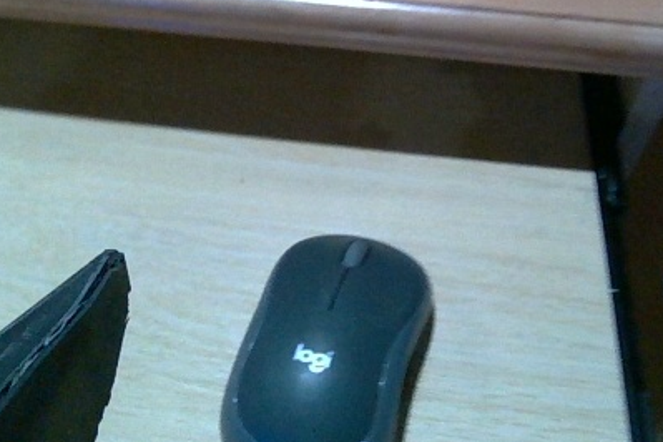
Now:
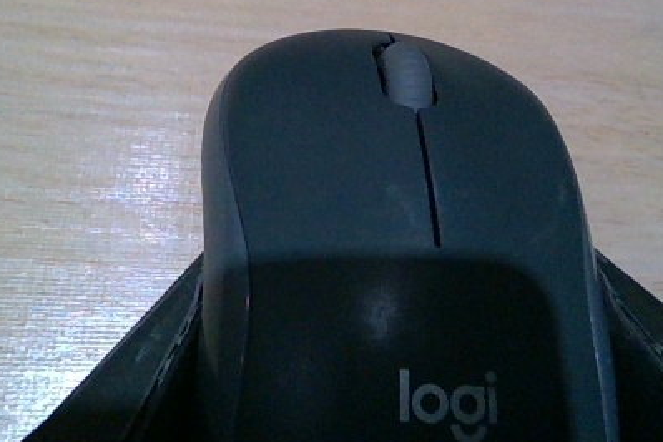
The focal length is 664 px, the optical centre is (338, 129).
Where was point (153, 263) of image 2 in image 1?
[241, 327]
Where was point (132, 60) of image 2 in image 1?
[248, 237]
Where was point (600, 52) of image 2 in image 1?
[501, 244]
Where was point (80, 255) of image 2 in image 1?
[210, 320]
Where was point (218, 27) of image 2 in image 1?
[291, 223]
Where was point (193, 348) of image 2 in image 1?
on the gripper
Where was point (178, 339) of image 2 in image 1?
on the gripper
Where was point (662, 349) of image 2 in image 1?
on the gripper
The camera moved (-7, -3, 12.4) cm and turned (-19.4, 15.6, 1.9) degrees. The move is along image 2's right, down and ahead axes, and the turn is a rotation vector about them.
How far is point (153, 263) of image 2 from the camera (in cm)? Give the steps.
Match in image 1: (241, 327)
Lens distortion: small
Corrected for the turn = (241, 327) rotated by (19.4, -15.6, -1.9) degrees = (54, 108)
Disparity in y = 108 - 263 = -155 px
Pixels from centre = 108 - 129 = -21 px
Depth = (focal length * move down - pixels from centre * move ahead) / disparity = (664 * (-3) - (-21) * 12.4) / (-155) = (-1992 - (-260.4)) / (-155) = -1731.6 / (-155) = 11.2 cm
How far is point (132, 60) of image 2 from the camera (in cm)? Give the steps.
Match in image 1: (248, 237)
Lens distortion: small
Corrected for the turn = (248, 237) rotated by (19.4, -15.6, -1.9) degrees = (50, 15)
Disparity in x = 50 - 132 = -82 px
Pixels from centre = 50 - 338 = -288 px
Depth = (focal length * move right - pixels from centre * move ahead) / disparity = (664 * (-7) - (-288) * 12.4) / (-82) = (-4648 - (-3571.2)) / (-82) = -1076.8 / (-82) = 13.1 cm
